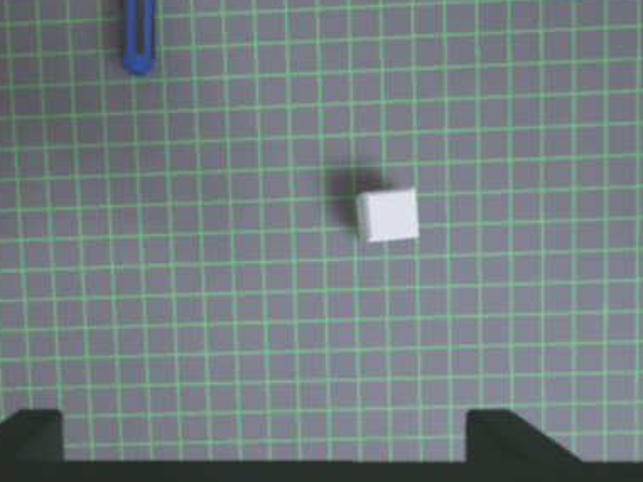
- the block seen at column 387, row 214 depth (from camera) (inches): 6.9
- the spot at column 139, row 144 distance to camera (inches): 7.2
- estimated 3D distance, the block seen at column 387, row 214 to the spot at column 53, row 235 (inches): 5.1
- distance camera to the spot at column 210, row 351 (inches): 7.3
- the spot at column 589, row 29 depth from viewpoint (inches): 7.9
